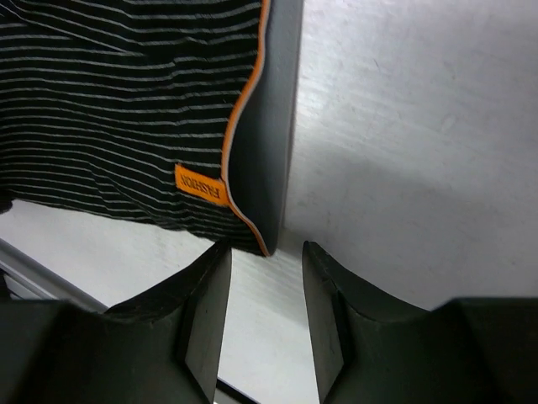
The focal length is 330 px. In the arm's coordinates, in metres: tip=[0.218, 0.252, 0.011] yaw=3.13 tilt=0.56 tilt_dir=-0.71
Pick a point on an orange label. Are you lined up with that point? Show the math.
Orange label: pixel (193, 183)
Where the gripper would land: (262, 240)
Error right in the picture ≈ -0.027 m
Error up in the picture ≈ 0.027 m
Picture right, in the arm's axes = (cos(yaw), sin(yaw)) = (cos(3.13), sin(3.13)) = (-1.000, 0.012)
Picture up, in the arm's axes = (-sin(yaw), cos(yaw)) = (-0.012, -1.000)
Move = error right × picture right + error up × picture up = -0.027 × (-1.000, 0.012) + 0.027 × (-0.012, -1.000) = (0.027, -0.027) m
Goal = tip + move = (0.218, 0.252) + (0.027, -0.027) = (0.245, 0.225) m
Distance to move = √(0.027² + (-0.027)²) = 0.038 m
Lined up (within 0.02 m)? 0.038 ≥ 0.02, so no
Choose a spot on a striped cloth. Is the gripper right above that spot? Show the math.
Striped cloth: pixel (120, 90)
Where the gripper would land: (262, 240)
Error right in the picture ≈ -0.069 m
Error up in the picture ≈ 0.060 m
Picture right, in the arm's axes = (cos(yaw), sin(yaw)) = (cos(3.13), sin(3.13)) = (-1.000, 0.012)
Picture up, in the arm's axes = (-sin(yaw), cos(yaw)) = (-0.012, -1.000)
Move = error right × picture right + error up × picture up = -0.069 × (-1.000, 0.012) + 0.060 × (-0.012, -1.000) = (0.068, -0.061) m
Goal = tip + move = (0.218, 0.252) + (0.068, -0.061) = (0.286, 0.191) m
Distance to move = √(0.068² + (-0.061)²) = 0.091 m
Lined up (within 0.02 m)? 0.091 ≥ 0.02, so no
